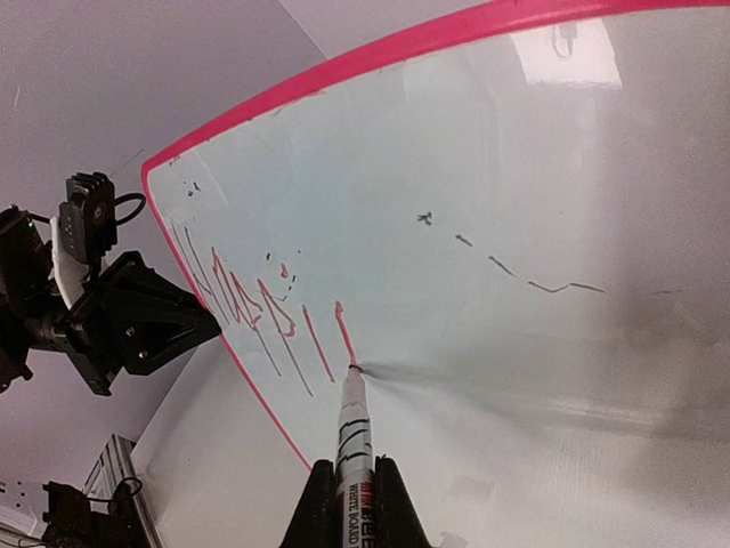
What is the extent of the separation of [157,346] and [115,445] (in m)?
0.494

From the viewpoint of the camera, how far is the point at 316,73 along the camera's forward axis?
82 millimetres

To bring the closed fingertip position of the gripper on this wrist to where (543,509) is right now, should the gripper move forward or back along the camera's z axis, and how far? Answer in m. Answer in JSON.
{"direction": "forward", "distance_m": 0.026}

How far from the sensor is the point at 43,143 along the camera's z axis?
0.389 meters

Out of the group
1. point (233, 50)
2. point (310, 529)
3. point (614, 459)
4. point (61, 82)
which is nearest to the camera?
point (310, 529)

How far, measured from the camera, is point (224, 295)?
202mm

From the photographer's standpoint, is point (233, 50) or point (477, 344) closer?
point (477, 344)

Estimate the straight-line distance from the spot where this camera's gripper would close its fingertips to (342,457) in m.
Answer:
0.007

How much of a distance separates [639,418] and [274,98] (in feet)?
0.402

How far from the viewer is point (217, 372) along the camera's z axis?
536mm

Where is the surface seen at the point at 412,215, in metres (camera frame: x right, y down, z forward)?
(0.013, -0.013, 0.088)

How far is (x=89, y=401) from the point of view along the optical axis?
1.727 ft

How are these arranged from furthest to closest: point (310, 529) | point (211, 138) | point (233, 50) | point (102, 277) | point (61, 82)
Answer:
point (233, 50) > point (61, 82) > point (102, 277) > point (211, 138) > point (310, 529)

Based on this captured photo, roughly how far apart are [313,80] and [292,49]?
0.585 m

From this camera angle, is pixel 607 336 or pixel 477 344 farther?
pixel 477 344

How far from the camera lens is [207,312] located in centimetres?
23.9

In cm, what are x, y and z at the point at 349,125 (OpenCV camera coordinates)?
(-0.2, -3.4, 8.4)

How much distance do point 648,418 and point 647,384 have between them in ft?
0.039

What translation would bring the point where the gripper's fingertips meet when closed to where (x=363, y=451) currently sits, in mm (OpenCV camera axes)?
(-1, -5, 2)

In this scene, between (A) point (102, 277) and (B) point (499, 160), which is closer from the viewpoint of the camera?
(B) point (499, 160)

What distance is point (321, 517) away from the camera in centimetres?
6.7

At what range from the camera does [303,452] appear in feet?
0.950

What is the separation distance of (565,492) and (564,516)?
0.064 ft

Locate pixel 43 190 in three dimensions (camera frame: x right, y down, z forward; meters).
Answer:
(-0.425, -0.115, 0.408)

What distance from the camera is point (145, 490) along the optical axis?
0.488 meters

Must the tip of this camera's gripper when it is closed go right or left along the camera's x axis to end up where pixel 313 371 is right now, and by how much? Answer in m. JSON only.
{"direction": "left", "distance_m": 0.023}
